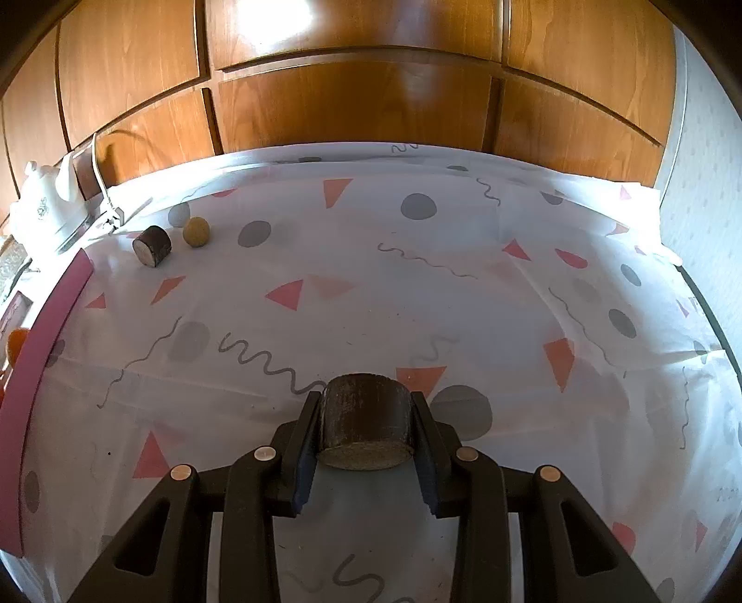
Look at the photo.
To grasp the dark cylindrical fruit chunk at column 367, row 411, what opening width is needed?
3.2 centimetres
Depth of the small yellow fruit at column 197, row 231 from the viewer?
20.6 centimetres
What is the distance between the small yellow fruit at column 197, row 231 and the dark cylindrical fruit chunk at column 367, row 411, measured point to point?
21.3 centimetres
